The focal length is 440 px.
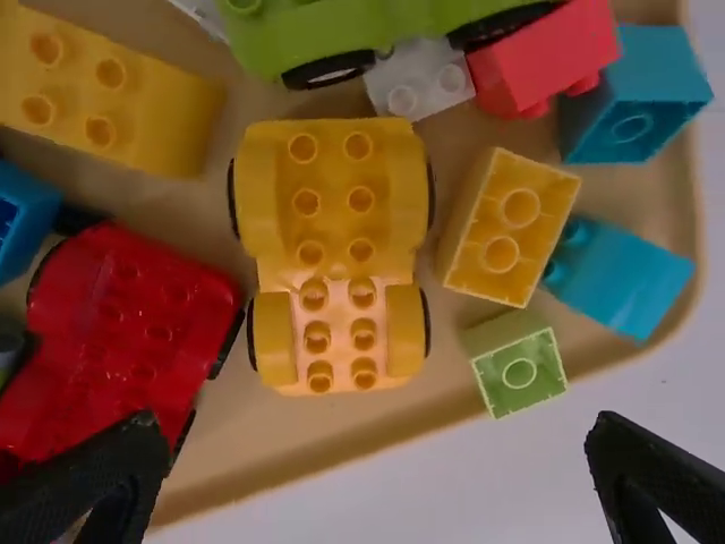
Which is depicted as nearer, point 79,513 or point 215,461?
point 79,513

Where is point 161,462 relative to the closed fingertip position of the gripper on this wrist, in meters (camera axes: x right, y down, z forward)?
(-0.045, 0.005, -0.001)

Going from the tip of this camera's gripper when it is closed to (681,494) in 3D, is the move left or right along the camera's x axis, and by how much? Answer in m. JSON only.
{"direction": "right", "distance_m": 0.047}

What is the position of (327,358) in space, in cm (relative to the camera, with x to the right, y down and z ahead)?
(-1.6, 2.9, 15.6)

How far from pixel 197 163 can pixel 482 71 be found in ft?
0.306

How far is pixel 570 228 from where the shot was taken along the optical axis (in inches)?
6.45

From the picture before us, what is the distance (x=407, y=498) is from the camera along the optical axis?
21.1 centimetres

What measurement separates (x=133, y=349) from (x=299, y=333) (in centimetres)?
5.4

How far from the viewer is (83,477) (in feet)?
0.227

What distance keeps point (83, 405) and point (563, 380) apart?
17.1cm

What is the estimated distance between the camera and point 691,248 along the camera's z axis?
0.172 metres

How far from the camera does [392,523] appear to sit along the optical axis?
0.708 feet

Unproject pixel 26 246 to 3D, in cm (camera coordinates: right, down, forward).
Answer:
(-10.7, -0.9, 13.6)

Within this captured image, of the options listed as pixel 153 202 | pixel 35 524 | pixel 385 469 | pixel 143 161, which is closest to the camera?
pixel 35 524

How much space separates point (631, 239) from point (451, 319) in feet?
0.231

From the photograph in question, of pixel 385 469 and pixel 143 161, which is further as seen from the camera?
pixel 385 469

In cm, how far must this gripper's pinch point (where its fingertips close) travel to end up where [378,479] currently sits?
12.6

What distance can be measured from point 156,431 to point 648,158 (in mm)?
170

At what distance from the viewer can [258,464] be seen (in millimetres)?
194

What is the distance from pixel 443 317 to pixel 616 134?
89mm

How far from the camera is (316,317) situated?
0.491 feet

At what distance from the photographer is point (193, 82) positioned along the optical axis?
0.127 meters

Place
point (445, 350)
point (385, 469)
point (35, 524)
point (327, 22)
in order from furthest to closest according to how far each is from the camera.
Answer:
1. point (385, 469)
2. point (445, 350)
3. point (327, 22)
4. point (35, 524)

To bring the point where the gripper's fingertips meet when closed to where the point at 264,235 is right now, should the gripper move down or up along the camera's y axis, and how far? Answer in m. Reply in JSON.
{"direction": "up", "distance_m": 0.047}

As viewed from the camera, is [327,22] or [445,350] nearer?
[327,22]

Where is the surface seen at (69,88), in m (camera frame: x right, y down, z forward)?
(-0.083, -0.051, 0.119)

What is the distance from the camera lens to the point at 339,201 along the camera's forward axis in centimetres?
13.6
